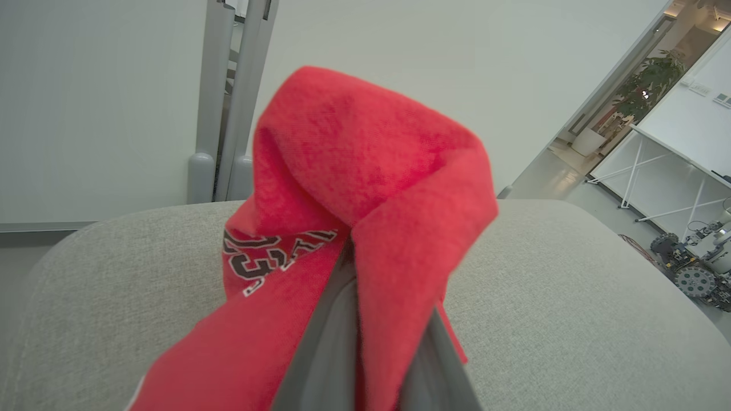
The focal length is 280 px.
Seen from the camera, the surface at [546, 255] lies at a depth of 38 cm.
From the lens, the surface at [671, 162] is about 260 cm away.
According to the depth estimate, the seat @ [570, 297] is 33 cm from the camera.
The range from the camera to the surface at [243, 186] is 55 cm.
